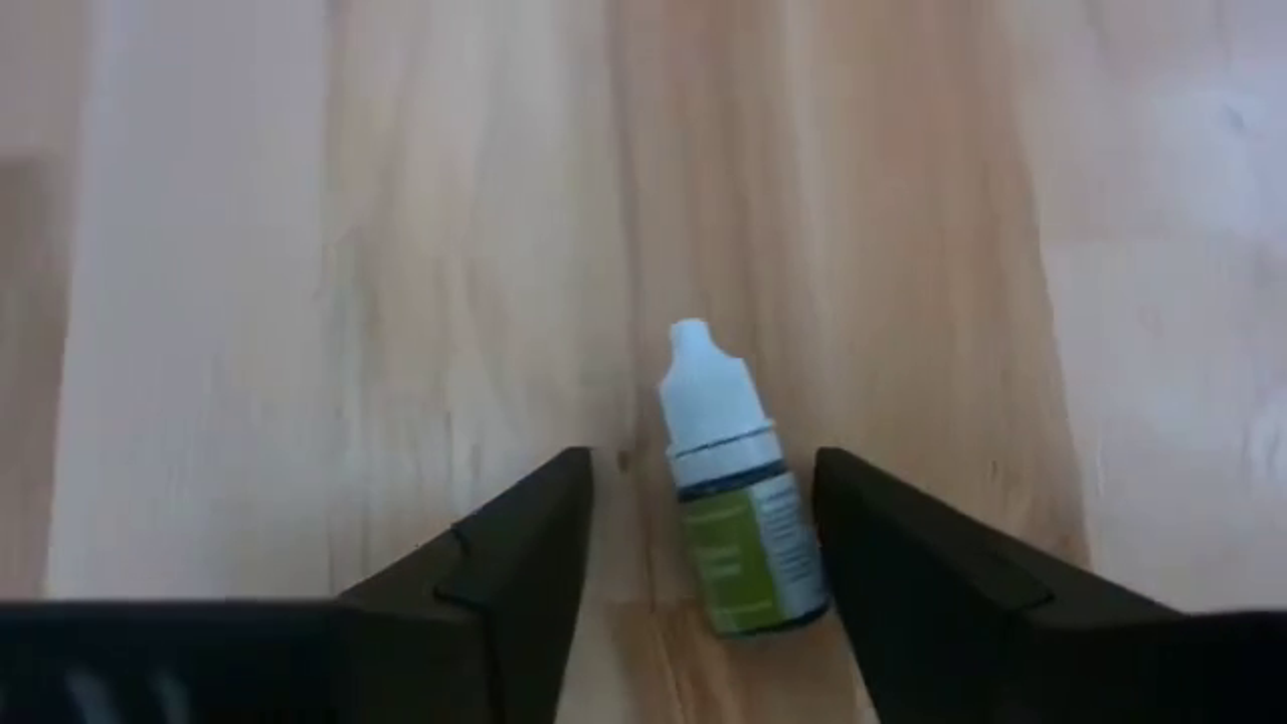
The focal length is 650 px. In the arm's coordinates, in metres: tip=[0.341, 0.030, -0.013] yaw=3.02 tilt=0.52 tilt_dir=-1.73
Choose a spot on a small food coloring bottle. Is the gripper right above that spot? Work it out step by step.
Small food coloring bottle: at (732, 527)
Spot straight below the gripper: (707, 482)
Error right in the picture ≈ 0.002 m
Error up in the picture ≈ -0.007 m
Picture right, in the arm's axes = (cos(yaw), sin(yaw)) = (cos(3.02), sin(3.02)) = (-0.993, 0.121)
Picture up, in the arm's axes = (-sin(yaw), cos(yaw)) = (-0.121, -0.993)
Move = error right * picture right + error up * picture up = 0.002 * (-0.993, 0.121) + (-0.007) * (-0.121, -0.993) = (-0.001, 0.007) m
Goal = tip + move = (0.341, 0.030) + (-0.001, 0.007) = (0.340, 0.037) m
Length of the move = sqrt((-0.001)^2 + 0.007^2) = 0.007 m
Lined up (within 0.02 m)? 0.007 < 0.02, so yes
